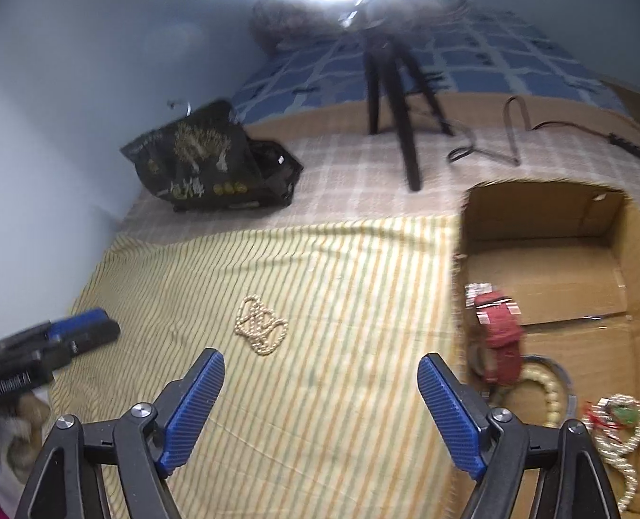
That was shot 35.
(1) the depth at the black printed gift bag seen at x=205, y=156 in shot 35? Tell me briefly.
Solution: Its depth is about 308mm.
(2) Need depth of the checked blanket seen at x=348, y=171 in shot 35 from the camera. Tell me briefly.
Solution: Approximately 338mm.
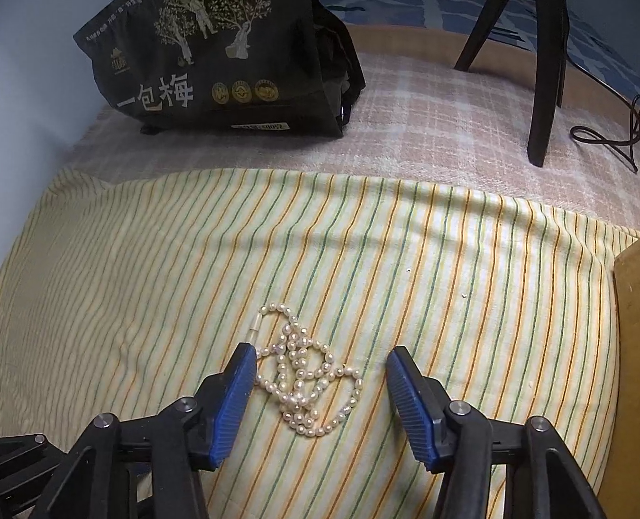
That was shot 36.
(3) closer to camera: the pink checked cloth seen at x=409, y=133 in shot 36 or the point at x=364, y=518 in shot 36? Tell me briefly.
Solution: The point at x=364, y=518 in shot 36 sits closer.
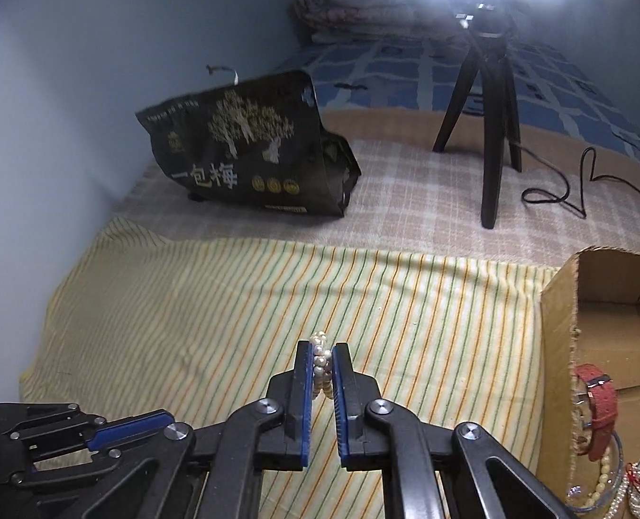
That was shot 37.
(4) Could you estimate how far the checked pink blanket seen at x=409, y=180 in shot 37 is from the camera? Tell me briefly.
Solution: Somewhere near 296mm.
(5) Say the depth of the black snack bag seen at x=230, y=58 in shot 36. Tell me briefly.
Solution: Somewhere near 144mm.
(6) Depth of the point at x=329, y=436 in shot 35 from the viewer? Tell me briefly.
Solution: 184mm or so.
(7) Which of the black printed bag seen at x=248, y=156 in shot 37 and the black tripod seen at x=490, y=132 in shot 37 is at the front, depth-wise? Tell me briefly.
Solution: Should be the black tripod.
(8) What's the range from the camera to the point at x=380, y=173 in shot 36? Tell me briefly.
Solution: I'd say 164mm.
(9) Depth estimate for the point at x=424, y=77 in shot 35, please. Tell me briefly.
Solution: Roughly 261mm.
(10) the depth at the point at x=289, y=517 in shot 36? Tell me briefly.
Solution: I'd say 93mm.
